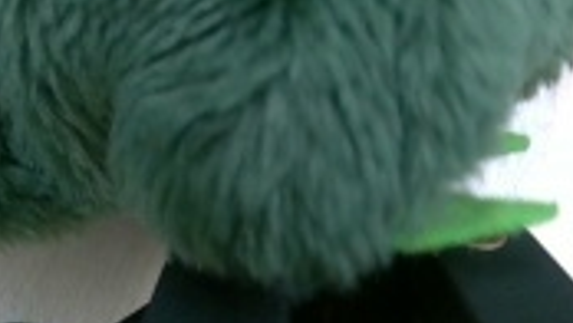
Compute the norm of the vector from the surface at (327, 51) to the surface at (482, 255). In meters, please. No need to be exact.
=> Approximately 0.03 meters
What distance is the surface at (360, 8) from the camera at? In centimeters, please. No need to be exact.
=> Approximately 6 centimeters
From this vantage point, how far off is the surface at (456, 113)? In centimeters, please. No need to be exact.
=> Approximately 7 centimeters
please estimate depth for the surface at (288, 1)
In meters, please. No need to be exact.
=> Approximately 0.06 meters
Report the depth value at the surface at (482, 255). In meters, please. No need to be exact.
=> Approximately 0.07 meters
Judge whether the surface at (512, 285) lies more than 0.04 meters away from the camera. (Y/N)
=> Y
